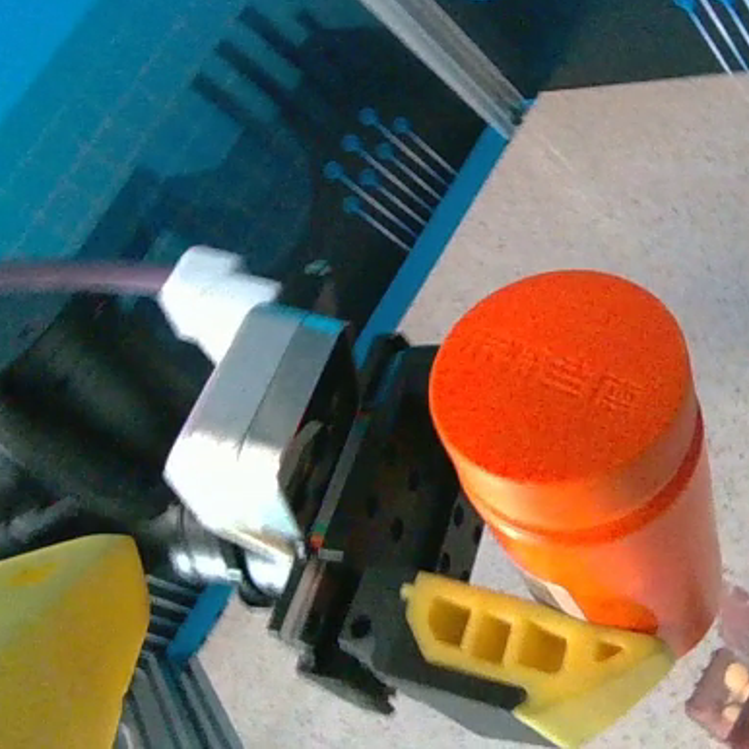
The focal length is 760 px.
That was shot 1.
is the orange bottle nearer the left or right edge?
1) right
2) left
1
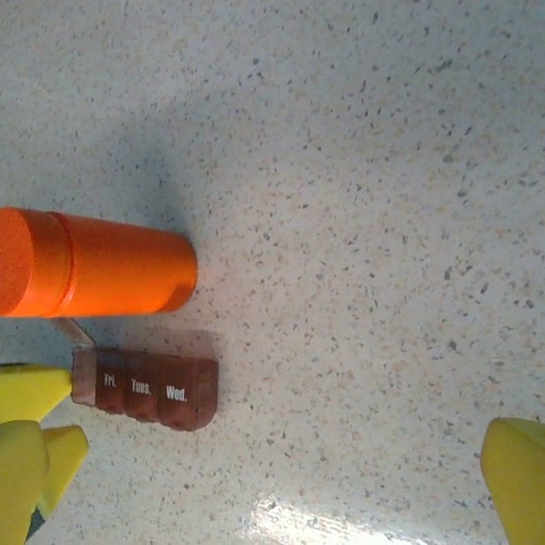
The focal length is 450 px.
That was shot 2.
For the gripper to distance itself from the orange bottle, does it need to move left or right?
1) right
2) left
1
